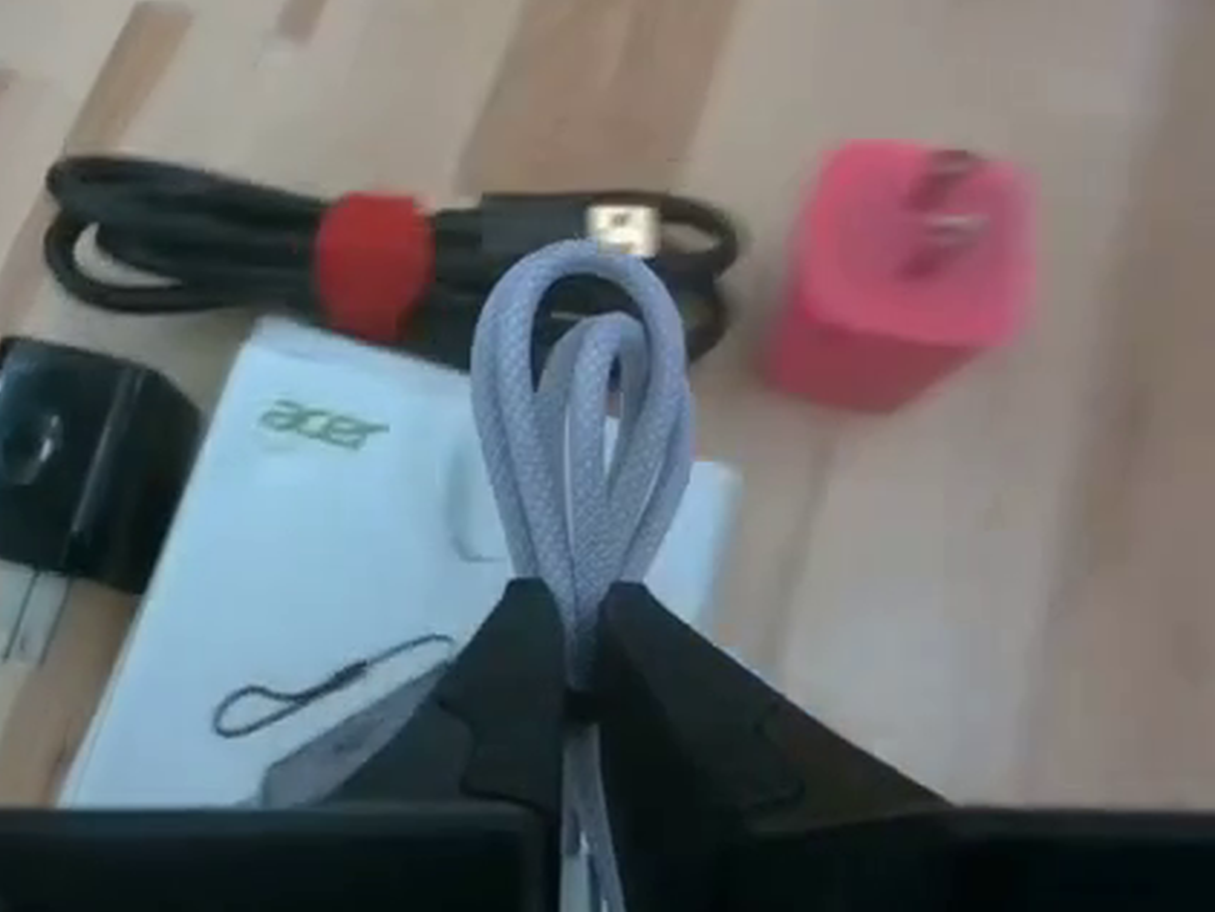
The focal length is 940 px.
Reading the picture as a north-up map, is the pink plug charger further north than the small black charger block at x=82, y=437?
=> yes
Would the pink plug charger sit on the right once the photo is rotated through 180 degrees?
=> no
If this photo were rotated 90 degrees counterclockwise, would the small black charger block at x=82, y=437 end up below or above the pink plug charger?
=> below
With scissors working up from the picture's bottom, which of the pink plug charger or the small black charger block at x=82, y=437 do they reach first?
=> the small black charger block
